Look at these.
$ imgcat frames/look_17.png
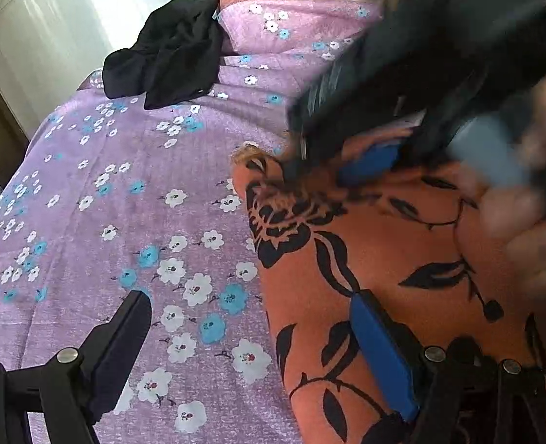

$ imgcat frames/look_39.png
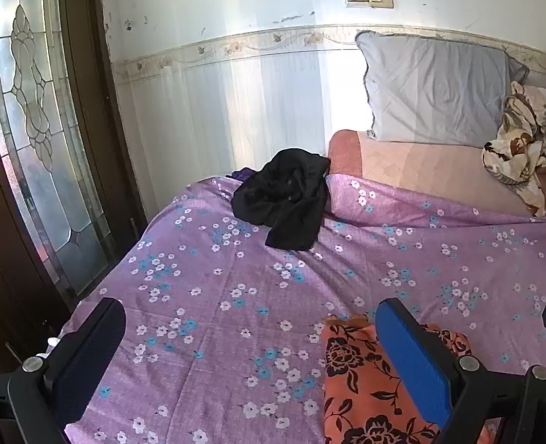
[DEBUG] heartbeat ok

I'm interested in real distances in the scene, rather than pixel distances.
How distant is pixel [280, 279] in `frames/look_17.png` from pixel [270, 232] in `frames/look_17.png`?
1.2 inches
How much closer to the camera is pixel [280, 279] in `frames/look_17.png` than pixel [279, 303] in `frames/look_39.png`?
17.6 inches
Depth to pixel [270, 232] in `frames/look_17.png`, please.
6.3 inches
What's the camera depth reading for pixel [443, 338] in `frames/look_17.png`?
3.8 inches
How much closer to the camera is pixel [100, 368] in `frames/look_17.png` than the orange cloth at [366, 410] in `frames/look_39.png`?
9.9 inches
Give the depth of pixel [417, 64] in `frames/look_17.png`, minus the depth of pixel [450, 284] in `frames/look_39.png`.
-19.8 inches
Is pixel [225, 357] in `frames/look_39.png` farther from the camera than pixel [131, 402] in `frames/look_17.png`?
yep
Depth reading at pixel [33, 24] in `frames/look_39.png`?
22.7 inches
